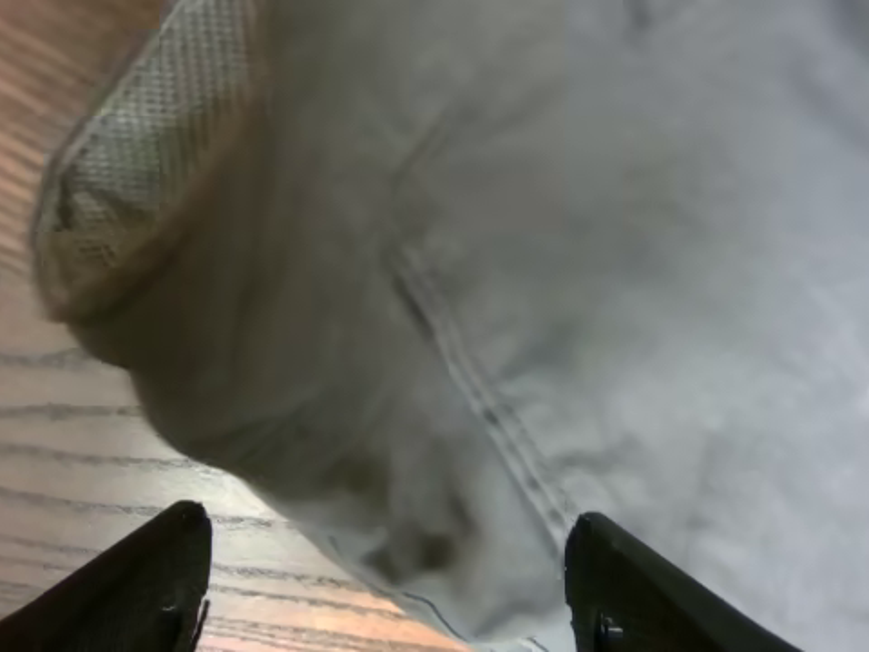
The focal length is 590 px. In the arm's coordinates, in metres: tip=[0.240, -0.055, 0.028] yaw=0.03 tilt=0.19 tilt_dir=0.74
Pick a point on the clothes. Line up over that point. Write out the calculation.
Clothes: pixel (410, 363)
Going straight down, the gripper lands at: (370, 449)
Error right in the image: about 0.009 m
Error up in the image: about 0.019 m
Image right, in the arm's axes = (cos(yaw), sin(yaw)) = (cos(0.03), sin(0.03)) = (1.000, 0.030)
Image up, in the arm's axes = (-sin(yaw), cos(yaw)) = (-0.030, 1.000)
Move = error right * image right + error up * image up = 0.009 * (1.000, 0.030) + 0.019 * (-0.030, 1.000) = (0.008, 0.019) m
Target = tip + move = (0.240, -0.055) + (0.008, 0.019) = (0.248, -0.036) m
Distance to move = sqrt(0.008^2 + 0.019^2) = 0.021 m
Lined up before moving (within 0.02 m)? 0.021 >= 0.02, so no
